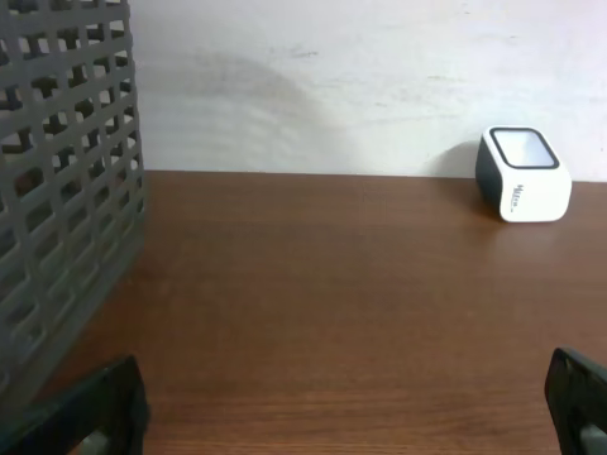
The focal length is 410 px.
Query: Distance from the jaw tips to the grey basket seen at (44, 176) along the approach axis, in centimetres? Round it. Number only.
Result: 16
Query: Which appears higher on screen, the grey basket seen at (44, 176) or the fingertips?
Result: the grey basket seen at (44, 176)
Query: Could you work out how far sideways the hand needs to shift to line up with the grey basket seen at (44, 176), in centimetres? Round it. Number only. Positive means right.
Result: -18
